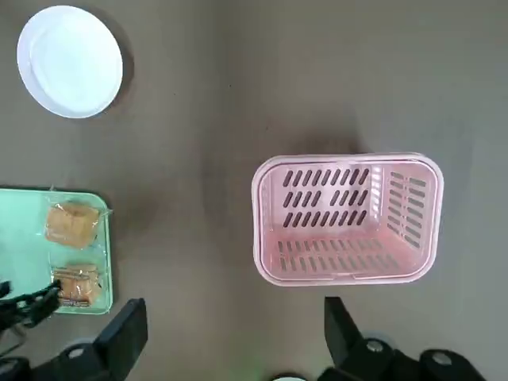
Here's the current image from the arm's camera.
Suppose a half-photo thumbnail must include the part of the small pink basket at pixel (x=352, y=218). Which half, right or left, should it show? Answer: right
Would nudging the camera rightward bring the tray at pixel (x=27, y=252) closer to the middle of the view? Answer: no
